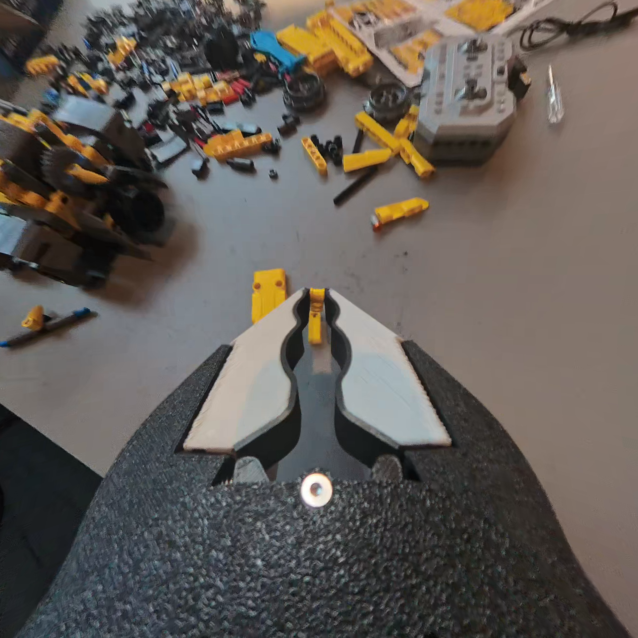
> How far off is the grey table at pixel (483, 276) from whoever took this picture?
7.1 inches
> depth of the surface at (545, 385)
6.1 inches
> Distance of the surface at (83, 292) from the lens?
8.7 inches
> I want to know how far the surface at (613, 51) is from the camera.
8.9 inches
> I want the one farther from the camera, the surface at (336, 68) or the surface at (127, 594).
The surface at (336, 68)
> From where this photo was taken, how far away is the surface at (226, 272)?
8.2 inches
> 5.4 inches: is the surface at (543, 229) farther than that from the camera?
Yes
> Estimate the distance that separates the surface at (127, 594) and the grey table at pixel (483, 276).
8.3 inches
